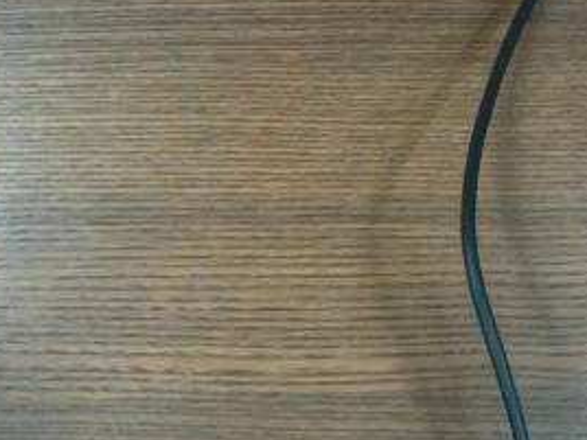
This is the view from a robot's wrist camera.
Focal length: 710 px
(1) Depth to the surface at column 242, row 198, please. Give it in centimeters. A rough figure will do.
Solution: 22 cm from the camera.
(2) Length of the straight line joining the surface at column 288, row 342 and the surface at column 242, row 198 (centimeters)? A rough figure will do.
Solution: Looks like 5 cm.
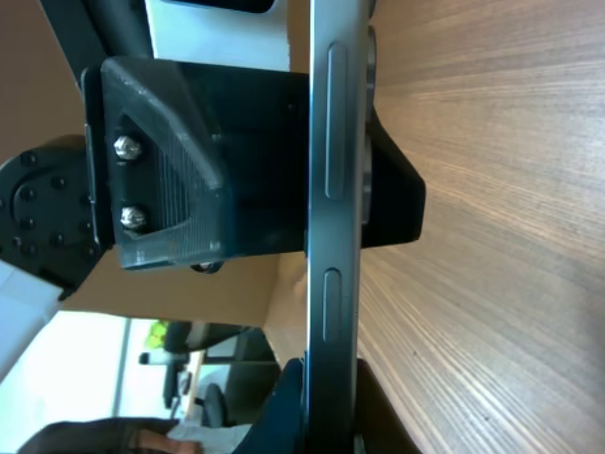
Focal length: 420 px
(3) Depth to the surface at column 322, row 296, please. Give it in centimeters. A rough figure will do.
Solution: 7 cm from the camera.
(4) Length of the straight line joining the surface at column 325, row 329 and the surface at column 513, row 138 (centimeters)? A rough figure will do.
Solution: Looks like 35 cm.
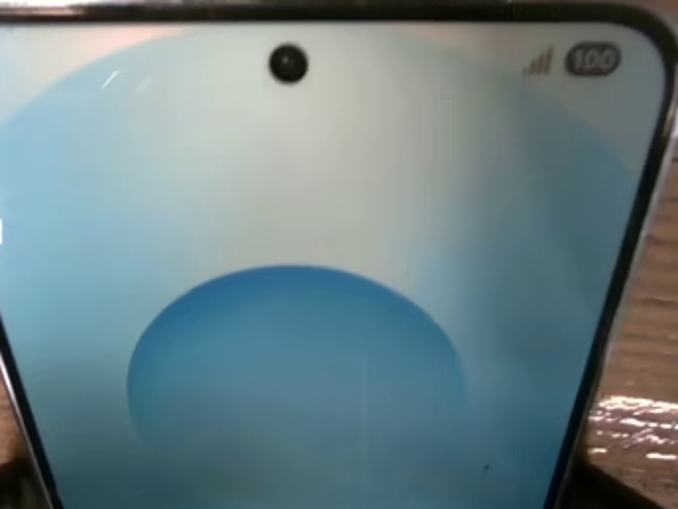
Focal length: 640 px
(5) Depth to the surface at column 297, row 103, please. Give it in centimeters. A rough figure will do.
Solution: 6 cm from the camera.
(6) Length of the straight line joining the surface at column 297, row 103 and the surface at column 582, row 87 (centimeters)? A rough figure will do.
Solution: Looks like 3 cm.
